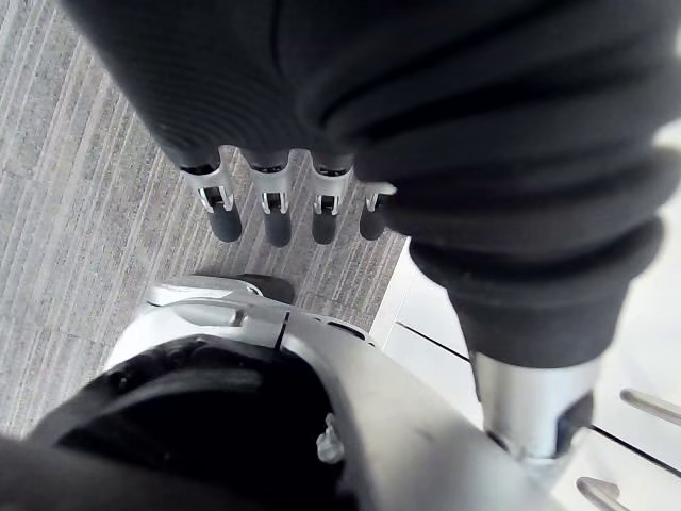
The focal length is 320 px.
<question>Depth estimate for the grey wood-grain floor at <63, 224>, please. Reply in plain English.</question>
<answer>I'd say 19.7 inches.</answer>
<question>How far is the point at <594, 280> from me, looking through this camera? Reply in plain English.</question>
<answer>Roughly 2.4 inches.</answer>
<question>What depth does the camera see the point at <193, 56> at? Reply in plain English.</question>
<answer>The point at <193, 56> sits about 2.4 inches away.</answer>
